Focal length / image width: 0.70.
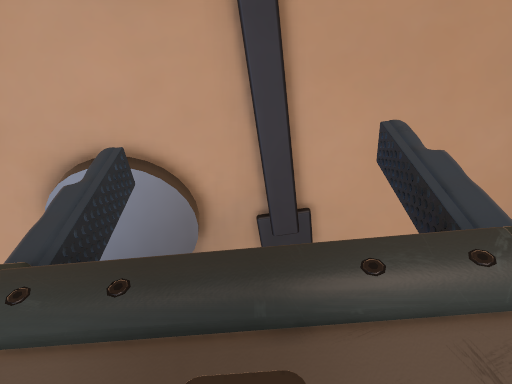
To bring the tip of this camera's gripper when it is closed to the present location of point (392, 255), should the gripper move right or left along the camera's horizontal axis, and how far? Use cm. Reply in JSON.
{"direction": "right", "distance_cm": 2.9}

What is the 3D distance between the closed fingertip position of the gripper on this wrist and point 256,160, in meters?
0.169

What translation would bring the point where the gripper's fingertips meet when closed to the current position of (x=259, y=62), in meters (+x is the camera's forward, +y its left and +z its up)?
(0.107, -0.004, 0.079)

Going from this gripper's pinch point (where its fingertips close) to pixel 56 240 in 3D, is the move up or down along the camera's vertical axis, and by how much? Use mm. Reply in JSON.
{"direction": "down", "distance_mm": 32}

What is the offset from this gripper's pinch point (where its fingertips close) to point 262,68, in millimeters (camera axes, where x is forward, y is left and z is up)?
(110, -7, 75)

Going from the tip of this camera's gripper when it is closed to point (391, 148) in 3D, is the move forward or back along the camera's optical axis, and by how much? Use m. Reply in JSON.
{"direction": "back", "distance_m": 0.019}

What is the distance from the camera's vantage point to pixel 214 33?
0.878 feet

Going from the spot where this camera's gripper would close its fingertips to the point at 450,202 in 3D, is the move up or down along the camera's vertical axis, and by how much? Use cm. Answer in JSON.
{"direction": "down", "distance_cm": 2.0}

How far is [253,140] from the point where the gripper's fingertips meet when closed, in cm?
16.0

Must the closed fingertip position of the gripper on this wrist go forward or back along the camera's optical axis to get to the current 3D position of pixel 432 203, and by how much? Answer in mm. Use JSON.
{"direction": "back", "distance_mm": 52}

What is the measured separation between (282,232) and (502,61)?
9.35 inches

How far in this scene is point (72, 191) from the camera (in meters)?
0.130

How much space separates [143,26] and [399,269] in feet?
0.847

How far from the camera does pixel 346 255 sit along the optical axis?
74mm

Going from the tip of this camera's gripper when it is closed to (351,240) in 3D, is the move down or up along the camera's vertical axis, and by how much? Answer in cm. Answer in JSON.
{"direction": "down", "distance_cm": 2.7}

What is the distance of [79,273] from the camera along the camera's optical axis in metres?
0.077

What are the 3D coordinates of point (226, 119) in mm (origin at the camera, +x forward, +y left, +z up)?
(307, 25, 61)

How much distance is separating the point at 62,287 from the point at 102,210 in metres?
0.064

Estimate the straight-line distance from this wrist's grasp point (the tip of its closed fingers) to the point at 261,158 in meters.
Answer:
0.156

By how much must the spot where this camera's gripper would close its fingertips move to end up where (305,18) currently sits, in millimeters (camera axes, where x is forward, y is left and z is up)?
(103, -38, 109)
